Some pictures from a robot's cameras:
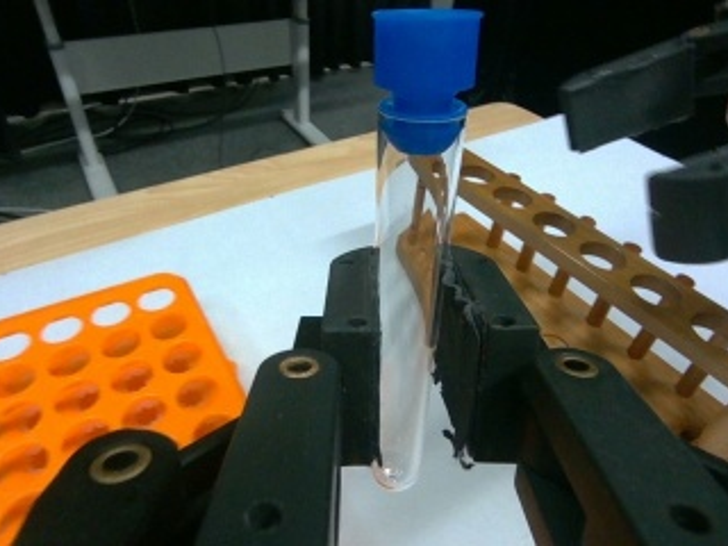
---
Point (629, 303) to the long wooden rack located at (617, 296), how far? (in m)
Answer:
0.006
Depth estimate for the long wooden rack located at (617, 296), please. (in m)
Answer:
0.227
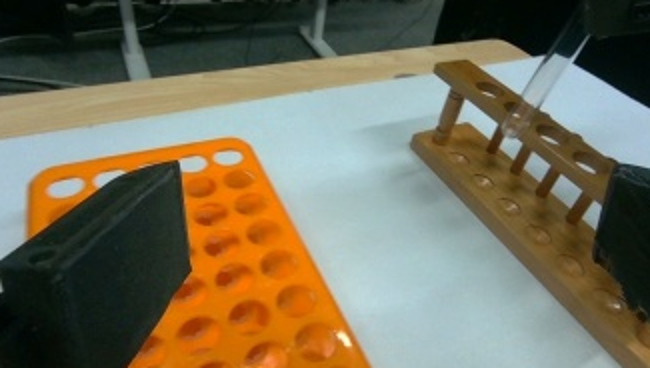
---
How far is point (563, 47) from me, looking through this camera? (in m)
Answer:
0.222
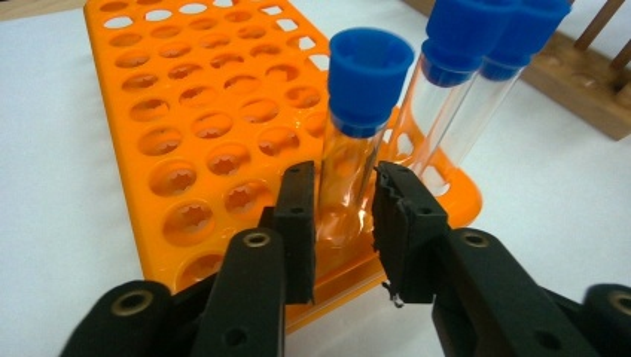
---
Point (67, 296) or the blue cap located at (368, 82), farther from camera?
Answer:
point (67, 296)
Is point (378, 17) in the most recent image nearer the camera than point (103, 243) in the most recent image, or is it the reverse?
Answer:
point (103, 243) in the most recent image
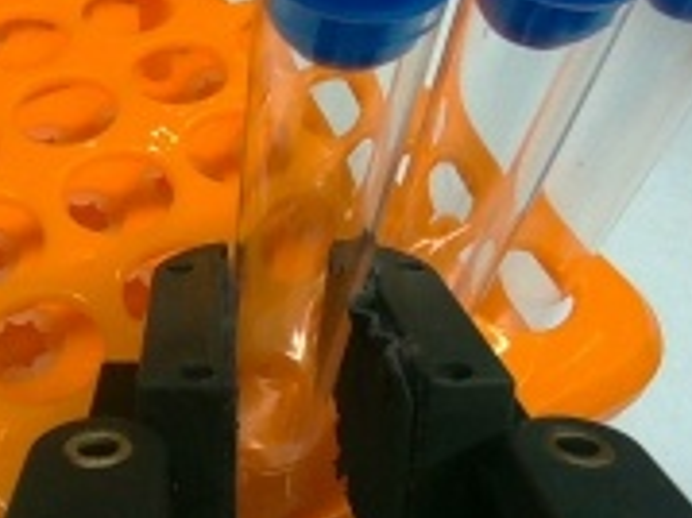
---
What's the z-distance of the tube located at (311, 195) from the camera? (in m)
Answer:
0.071
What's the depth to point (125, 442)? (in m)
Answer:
0.070
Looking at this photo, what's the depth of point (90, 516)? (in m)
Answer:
0.060
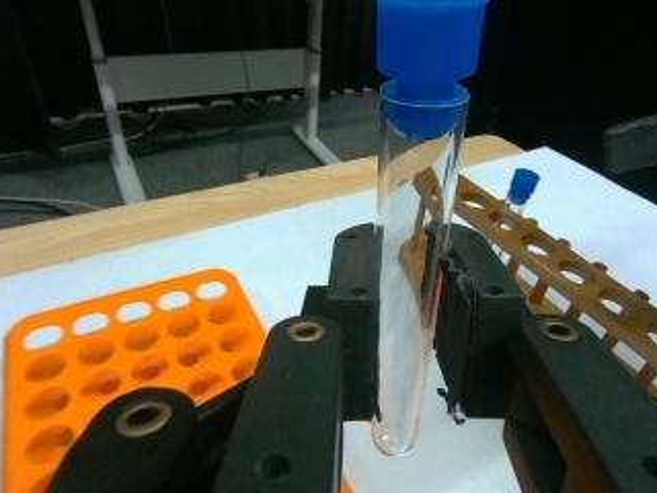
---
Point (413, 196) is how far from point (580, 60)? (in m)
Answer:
1.333
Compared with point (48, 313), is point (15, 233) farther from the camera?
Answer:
Yes
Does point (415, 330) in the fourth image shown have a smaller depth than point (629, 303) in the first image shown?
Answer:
Yes
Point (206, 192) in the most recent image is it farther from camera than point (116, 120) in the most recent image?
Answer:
No
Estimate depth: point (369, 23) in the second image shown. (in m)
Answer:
2.233
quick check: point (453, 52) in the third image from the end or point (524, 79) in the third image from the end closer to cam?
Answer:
point (453, 52) in the third image from the end
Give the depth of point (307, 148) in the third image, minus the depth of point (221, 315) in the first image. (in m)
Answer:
-0.177
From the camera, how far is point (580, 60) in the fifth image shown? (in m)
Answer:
1.127
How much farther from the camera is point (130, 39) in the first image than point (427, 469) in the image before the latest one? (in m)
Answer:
1.384
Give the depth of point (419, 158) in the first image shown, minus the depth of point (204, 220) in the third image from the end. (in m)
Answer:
-0.049
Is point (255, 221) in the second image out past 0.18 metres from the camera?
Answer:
Yes
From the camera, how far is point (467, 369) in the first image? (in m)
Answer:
0.080
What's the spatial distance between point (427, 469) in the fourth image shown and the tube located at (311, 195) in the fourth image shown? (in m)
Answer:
0.027
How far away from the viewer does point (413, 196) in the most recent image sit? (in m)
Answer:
0.071
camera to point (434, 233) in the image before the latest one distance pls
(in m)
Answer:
0.093
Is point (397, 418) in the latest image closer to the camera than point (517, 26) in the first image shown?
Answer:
Yes
